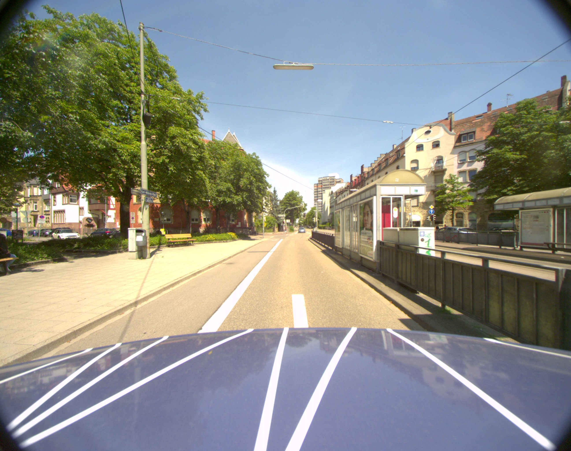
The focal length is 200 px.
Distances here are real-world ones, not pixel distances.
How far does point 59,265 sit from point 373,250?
36.4ft

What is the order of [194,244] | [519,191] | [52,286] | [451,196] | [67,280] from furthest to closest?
1. [451,196]
2. [519,191]
3. [194,244]
4. [67,280]
5. [52,286]

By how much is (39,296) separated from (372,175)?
196 ft

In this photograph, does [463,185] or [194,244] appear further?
[463,185]

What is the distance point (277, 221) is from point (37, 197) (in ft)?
180

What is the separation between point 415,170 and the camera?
38.0m

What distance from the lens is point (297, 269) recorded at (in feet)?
24.8

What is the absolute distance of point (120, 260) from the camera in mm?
8878

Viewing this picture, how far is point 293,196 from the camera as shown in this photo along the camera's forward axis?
6139 centimetres

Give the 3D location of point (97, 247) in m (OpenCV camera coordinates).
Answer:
(-10.77, 1.13, 11.41)

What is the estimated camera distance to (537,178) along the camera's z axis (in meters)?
17.4

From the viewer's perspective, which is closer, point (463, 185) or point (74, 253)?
point (74, 253)

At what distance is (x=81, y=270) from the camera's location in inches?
268

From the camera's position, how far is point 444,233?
15909 mm

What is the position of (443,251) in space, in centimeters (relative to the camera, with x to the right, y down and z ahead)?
(993, 147, 1267)

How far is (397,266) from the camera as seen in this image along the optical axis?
450cm

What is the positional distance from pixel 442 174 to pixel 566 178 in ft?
75.1

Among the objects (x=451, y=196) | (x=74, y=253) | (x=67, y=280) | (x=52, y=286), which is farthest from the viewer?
(x=451, y=196)

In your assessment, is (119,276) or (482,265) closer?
(119,276)

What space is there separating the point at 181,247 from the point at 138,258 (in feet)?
18.2

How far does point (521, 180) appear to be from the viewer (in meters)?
19.4

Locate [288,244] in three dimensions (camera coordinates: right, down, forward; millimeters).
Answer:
(158, 1546, 18063)

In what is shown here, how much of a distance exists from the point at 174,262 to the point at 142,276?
241cm
